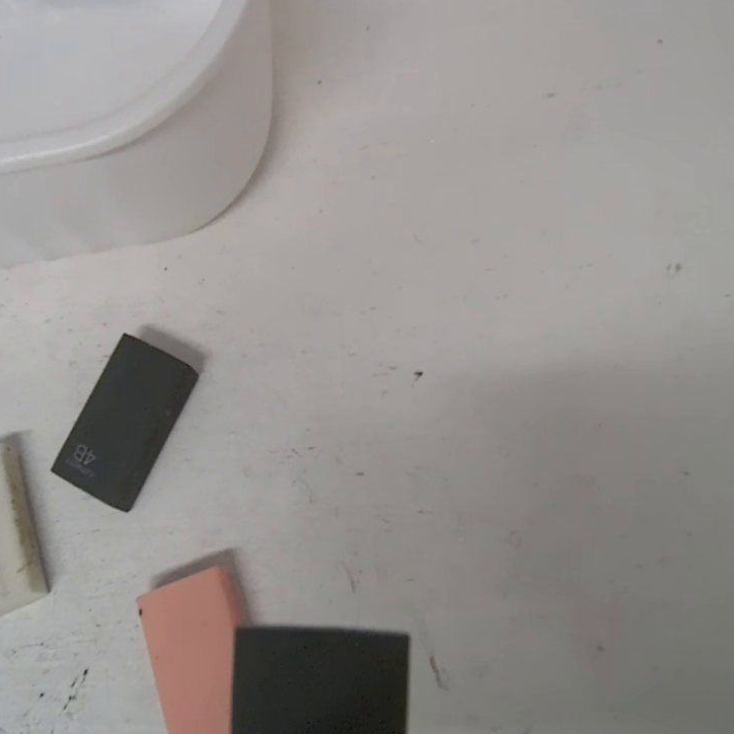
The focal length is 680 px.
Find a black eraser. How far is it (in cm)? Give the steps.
Location: (146, 382)
Edge pixels: (89, 493), (162, 350)
Apparent size = sqrt((162 - 89)^2 + (493 - 350)^2) = 161 px
Actual size ≈ 4.4 cm
Distance = focal length * actual size / apparent size = 680 * 4.4 / 161 = 18.6 cm
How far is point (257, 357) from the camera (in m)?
0.208
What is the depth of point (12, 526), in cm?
19.8
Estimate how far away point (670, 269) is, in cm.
19.3
